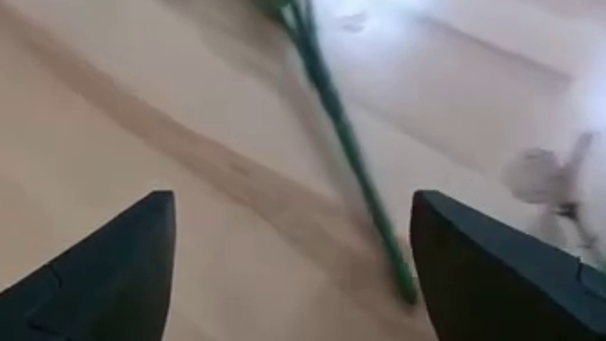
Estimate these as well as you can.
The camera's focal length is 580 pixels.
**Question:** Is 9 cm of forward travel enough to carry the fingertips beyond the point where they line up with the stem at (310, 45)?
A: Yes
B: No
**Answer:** B

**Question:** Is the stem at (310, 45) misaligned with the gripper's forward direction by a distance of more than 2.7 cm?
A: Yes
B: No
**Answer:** B

